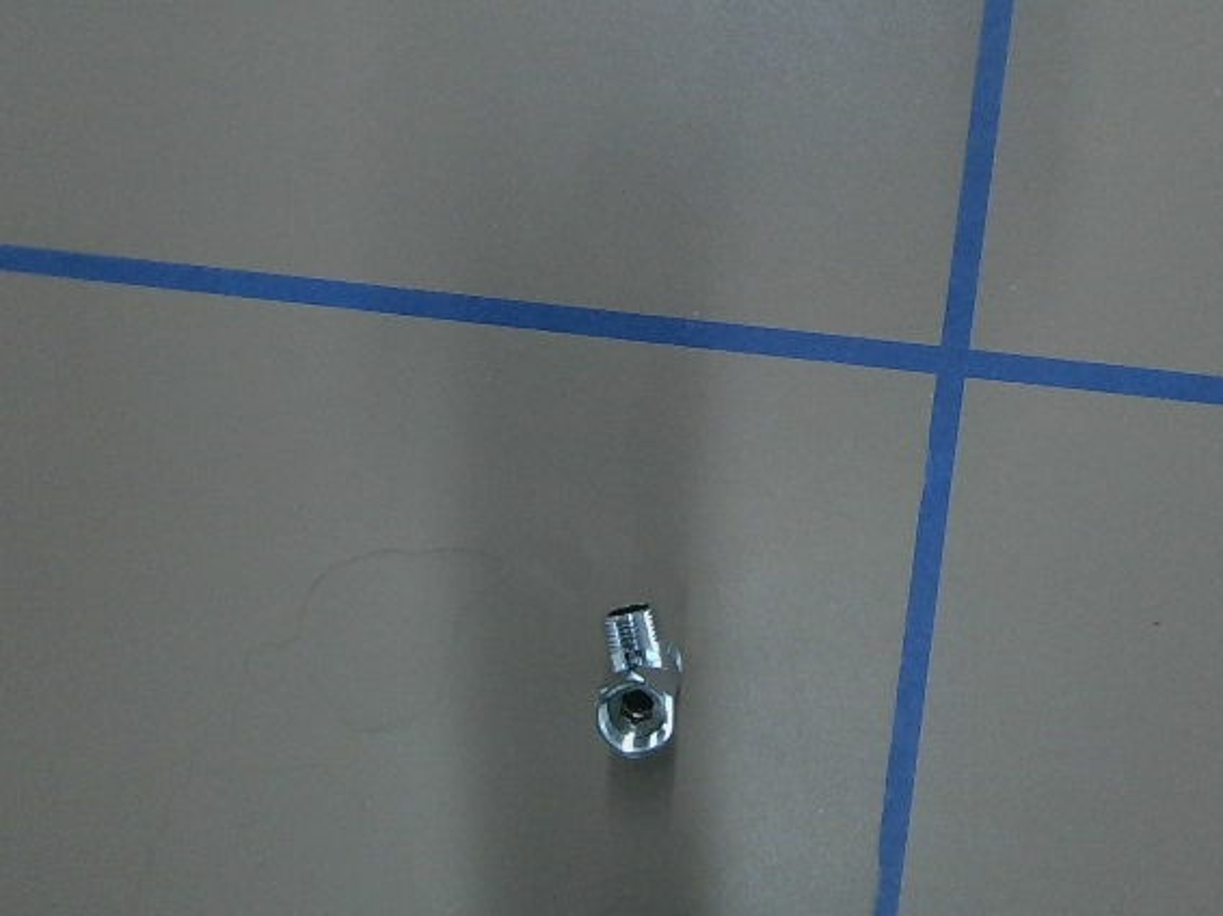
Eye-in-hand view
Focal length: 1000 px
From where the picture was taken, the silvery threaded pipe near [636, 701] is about 33.0 centimetres away.
